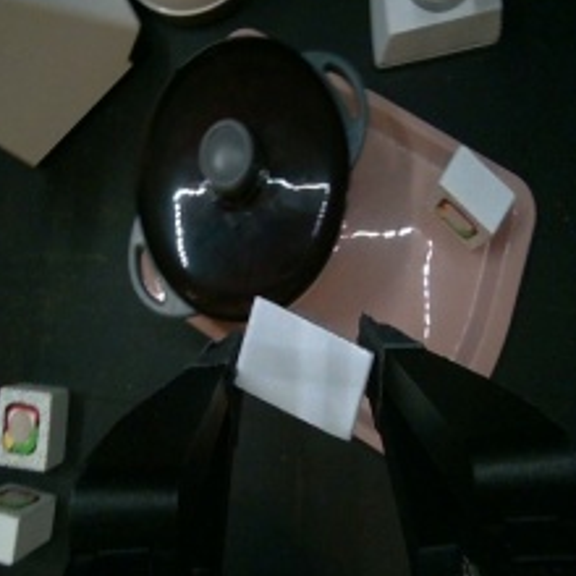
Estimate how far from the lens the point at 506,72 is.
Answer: 12.4 in
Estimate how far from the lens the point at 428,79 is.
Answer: 12.7 in
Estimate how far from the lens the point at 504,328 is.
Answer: 11.6 in
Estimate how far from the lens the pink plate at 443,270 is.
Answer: 12.1 in
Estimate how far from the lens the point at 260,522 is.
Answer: 12.4 in
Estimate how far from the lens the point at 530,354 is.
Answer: 11.8 in
